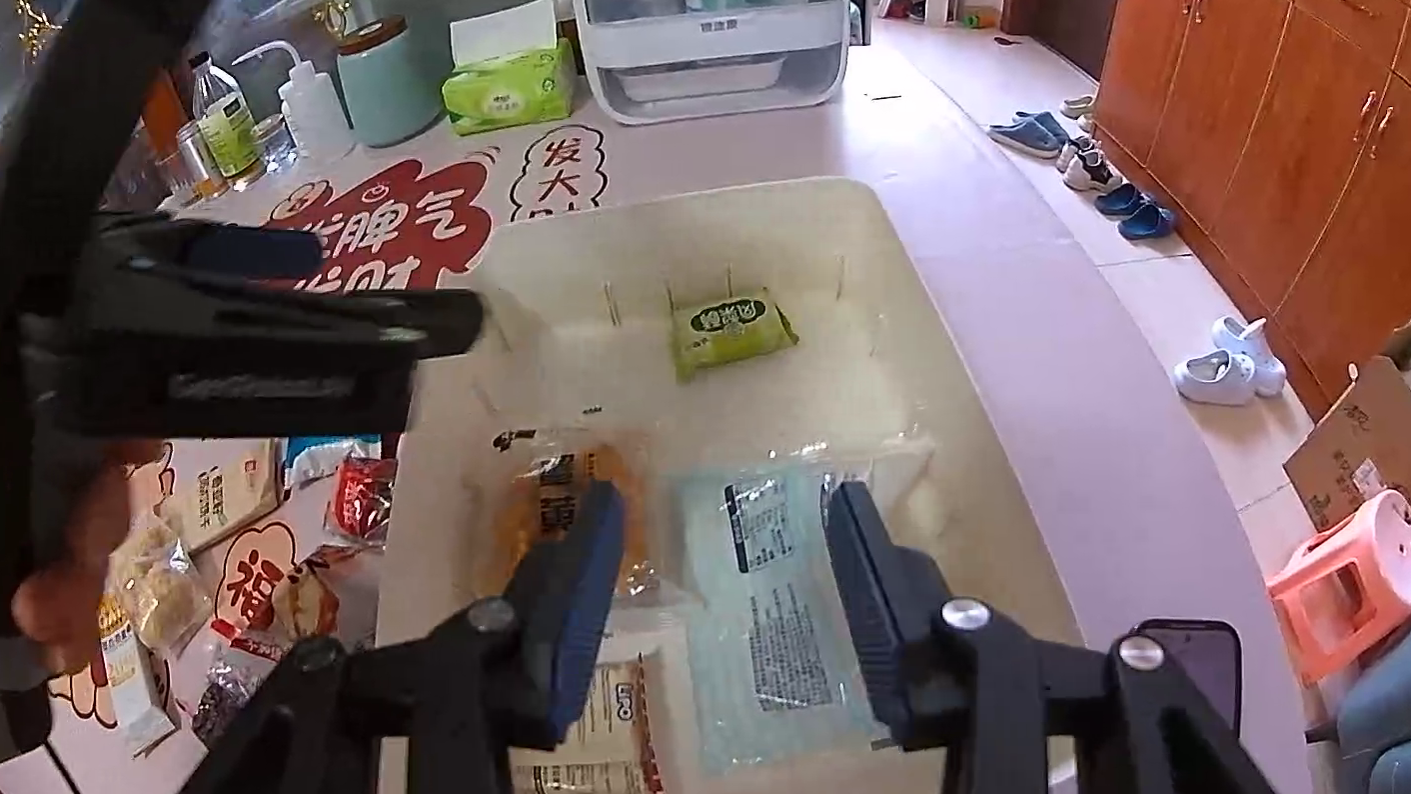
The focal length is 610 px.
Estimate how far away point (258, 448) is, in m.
0.321
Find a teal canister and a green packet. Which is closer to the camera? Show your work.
Teal canister: pixel (392, 99), depth ≈ 57.5 cm
Green packet: pixel (730, 329), depth ≈ 35.4 cm
Comparison: 35.4 < 57.5
Answer: green packet
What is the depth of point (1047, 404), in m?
0.327
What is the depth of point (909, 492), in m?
0.273
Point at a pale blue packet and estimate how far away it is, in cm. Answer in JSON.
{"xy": [774, 667], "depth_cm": 21.8}
